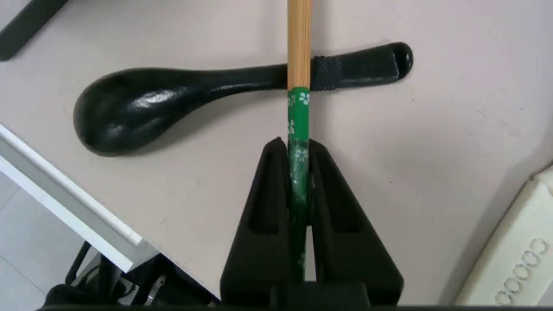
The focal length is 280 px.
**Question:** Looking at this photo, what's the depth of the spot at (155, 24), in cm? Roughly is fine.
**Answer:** The depth is 15 centimeters.

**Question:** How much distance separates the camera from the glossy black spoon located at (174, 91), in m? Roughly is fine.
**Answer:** Approximately 0.12 meters.

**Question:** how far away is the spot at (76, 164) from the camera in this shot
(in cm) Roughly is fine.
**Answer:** Looks like 14 centimeters.

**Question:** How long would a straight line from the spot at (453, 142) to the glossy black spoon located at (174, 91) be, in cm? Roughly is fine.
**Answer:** Roughly 13 centimeters.

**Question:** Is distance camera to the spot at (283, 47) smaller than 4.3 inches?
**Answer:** no

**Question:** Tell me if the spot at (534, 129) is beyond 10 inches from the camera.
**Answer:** no

